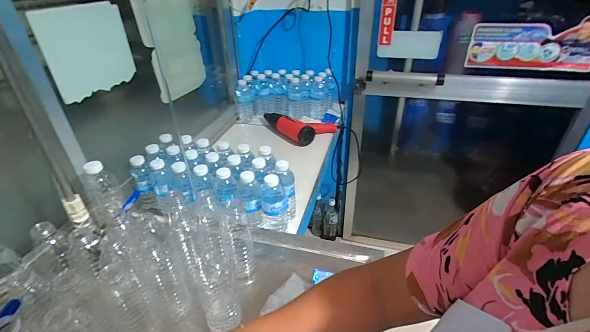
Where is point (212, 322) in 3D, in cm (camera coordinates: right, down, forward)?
(-13.9, 26.2, 51.1)

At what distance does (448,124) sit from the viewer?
7.347ft

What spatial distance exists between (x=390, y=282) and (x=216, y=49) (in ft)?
3.732

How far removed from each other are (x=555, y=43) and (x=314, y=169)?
98.0 cm

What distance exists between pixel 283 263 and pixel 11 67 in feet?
1.960

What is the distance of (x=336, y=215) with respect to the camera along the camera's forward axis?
67.08 inches

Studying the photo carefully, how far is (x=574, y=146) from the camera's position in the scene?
1199 mm

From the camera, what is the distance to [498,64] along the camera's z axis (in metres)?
1.143

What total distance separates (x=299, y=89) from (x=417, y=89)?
1.538 feet

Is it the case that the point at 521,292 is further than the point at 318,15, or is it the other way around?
the point at 318,15

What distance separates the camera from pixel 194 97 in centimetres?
125.7

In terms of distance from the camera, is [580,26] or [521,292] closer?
[521,292]

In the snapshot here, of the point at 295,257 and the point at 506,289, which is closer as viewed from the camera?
the point at 506,289

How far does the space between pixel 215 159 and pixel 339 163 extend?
90.6 centimetres

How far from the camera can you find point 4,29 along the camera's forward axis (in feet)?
1.592

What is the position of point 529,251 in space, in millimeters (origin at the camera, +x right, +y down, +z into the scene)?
(169, 62, 220)

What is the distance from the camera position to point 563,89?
114.0 centimetres

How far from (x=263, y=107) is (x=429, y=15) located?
131.1 cm

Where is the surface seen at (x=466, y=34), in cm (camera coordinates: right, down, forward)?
(103.8, -79.4, 184.6)

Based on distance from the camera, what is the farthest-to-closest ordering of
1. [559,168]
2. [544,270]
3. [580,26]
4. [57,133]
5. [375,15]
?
[375,15] > [580,26] > [57,133] > [559,168] > [544,270]

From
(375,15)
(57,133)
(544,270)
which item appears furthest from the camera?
(375,15)

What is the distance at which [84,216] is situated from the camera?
52.3 cm

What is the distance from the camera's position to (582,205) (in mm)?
203
